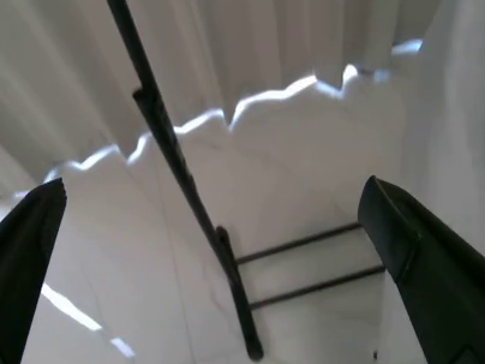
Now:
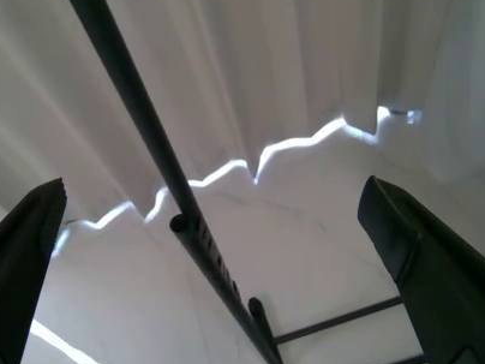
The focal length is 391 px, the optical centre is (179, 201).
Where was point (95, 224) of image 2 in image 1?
[81, 164]
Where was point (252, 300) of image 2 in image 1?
[219, 229]
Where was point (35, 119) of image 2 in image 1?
[29, 53]
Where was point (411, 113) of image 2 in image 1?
[378, 73]
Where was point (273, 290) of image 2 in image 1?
[239, 221]
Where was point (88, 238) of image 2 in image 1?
[74, 178]
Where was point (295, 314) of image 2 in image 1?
[256, 239]
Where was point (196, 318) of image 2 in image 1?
[168, 245]
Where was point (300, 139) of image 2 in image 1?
[274, 93]
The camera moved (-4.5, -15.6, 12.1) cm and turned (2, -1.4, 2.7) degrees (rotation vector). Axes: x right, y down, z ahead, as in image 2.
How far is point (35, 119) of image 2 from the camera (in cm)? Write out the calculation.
Same point in image 1: (29, 53)
Lens distortion: small
With the camera's turn undone = (29, 53) rotated by (-2, 1.4, -2.7) degrees = (35, 76)
Shift in y = 76 - 119 = -43 px
Pixels from centre = 76 - 201 = -125 px
Depth = (focal length · move down - pixels from centre · move ahead) / shift = (391 · (-15.6) - (-125) · 12.1) / (-43) = (-6099.6 - (-1512.5)) / (-43) = -4587.1 / (-43) = 106.7 cm
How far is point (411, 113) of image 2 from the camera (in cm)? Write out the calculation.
Same point in image 1: (378, 73)
Lens distortion: small
With the camera's turn undone = (378, 73) rotated by (-2, 1.4, -2.7) degrees = (382, 77)
Shift in y = 77 - 113 = -36 px
Pixels from centre = 77 - 201 = -124 px
Depth = (focal length · move down - pixels from centre · move ahead) / shift = (391 · (-15.6) - (-124) · 12.1) / (-36) = (-6099.6 - (-1500.4)) / (-36) = -4599.2 / (-36) = 127.8 cm
